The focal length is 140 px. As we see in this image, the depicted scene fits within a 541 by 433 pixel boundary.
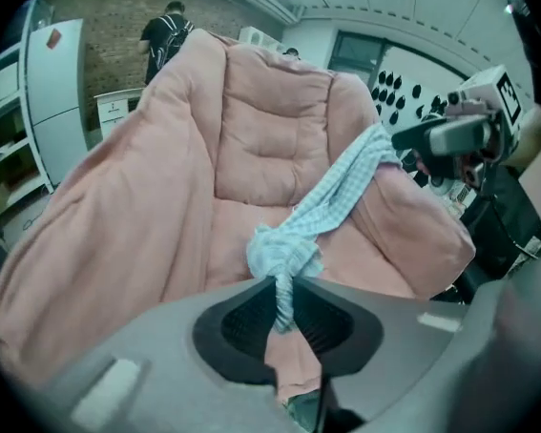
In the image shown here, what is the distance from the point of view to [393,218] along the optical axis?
26.1 centimetres

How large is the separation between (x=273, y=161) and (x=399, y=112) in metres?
2.94

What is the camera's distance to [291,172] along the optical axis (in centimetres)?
44.5

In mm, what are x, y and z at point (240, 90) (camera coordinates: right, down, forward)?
(-95, -372, 331)

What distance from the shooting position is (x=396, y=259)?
0.829ft

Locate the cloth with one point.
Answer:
(287, 252)

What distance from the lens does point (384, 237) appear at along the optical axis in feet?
0.92

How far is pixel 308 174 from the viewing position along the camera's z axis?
0.44 meters

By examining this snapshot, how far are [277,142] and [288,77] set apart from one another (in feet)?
0.75

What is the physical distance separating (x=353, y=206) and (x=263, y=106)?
1.304 feet

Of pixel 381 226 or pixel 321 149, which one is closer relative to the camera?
pixel 381 226

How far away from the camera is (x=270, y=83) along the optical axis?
1.101 feet

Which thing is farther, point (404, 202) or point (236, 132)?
point (236, 132)

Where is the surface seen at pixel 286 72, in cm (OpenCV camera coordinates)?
(4.6, -47.8, 34.3)

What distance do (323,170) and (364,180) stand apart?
150 millimetres

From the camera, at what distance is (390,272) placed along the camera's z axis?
0.26 meters

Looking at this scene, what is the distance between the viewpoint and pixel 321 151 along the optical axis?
0.43m
